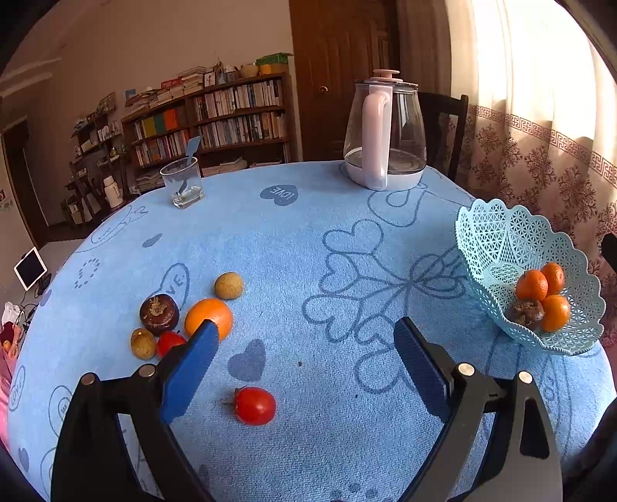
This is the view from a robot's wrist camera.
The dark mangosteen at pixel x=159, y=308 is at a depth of 7 inches.
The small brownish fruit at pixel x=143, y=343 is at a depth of 6 inches.
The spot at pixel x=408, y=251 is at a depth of 10 inches.
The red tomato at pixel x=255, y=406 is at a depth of 5 inches.
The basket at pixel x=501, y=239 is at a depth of 9 inches.
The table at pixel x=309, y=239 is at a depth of 11 inches.
